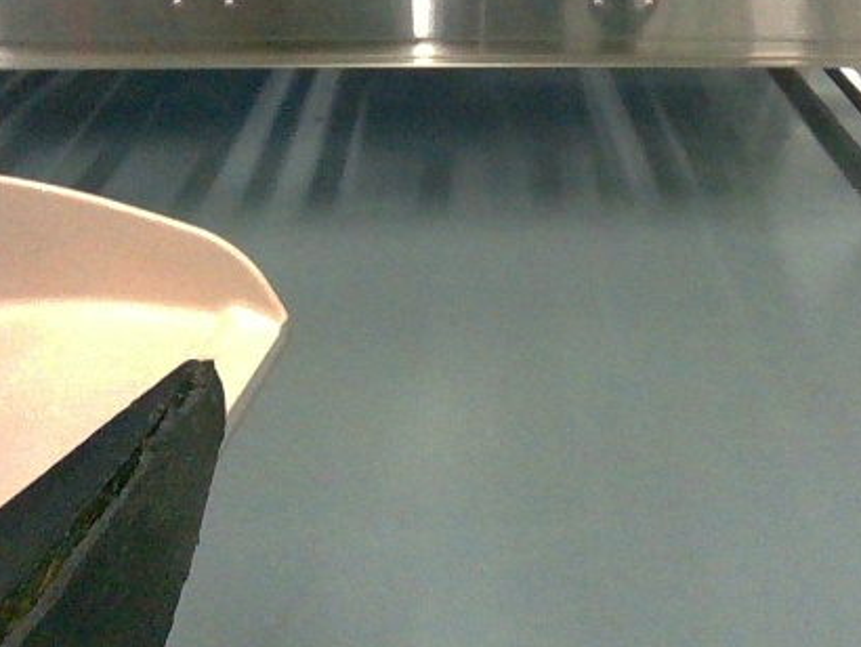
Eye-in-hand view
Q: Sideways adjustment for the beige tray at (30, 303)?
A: 167 millimeters to the left to line up with the beige tray at (30, 303).
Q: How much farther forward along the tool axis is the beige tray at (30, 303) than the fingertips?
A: Roughly 150 millimeters.
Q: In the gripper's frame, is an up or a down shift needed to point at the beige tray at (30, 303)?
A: In the gripper frame, pointing straight at the beige tray at (30, 303) requires the gripper to move down.
